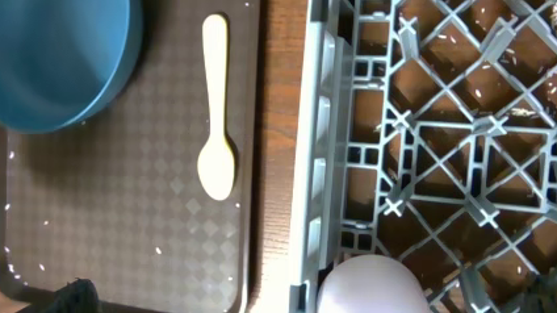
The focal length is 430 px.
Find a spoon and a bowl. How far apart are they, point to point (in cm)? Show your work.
Spoon: pixel (217, 162), depth ~ 37.3 cm
Bowl: pixel (47, 9), depth ~ 42.5 cm
Gap across the image ~ 23.7 cm
Depth gap = 42.5 - 37.3 = 5.2 cm
Distance = sqrt(gap across the image**2 + depth gap**2) = sqrt(23.7**2 + 5.2**2) = 24.3 cm
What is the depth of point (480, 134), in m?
0.308
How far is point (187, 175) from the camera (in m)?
0.388
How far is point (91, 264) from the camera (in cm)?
42.1
